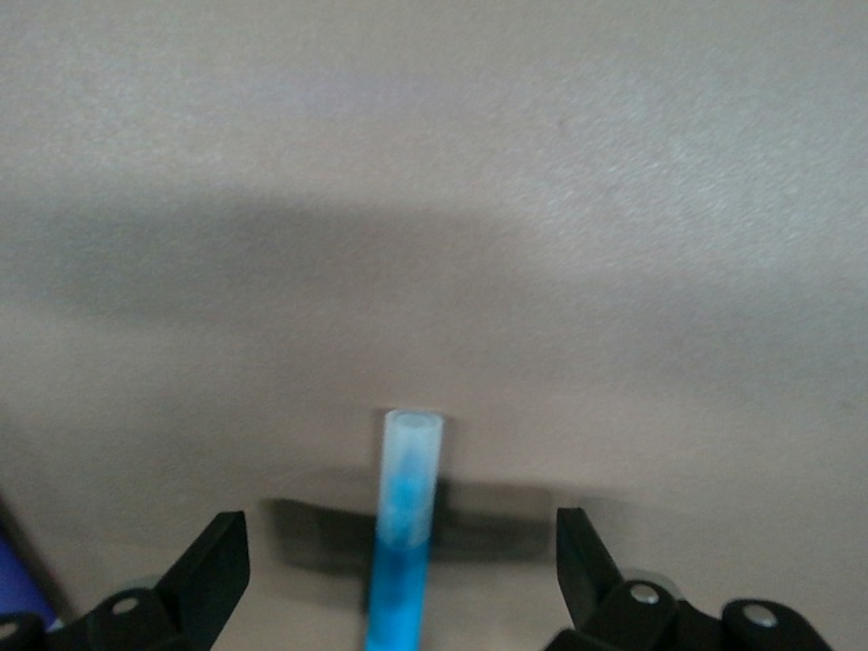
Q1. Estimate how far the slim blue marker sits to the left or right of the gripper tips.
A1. 2 mm to the right

